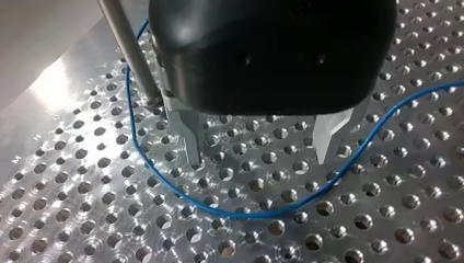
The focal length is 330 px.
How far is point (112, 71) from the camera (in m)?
0.275
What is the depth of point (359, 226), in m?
0.177
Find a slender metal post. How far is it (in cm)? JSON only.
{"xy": [115, 13], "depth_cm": 19.0}
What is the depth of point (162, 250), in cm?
18.0
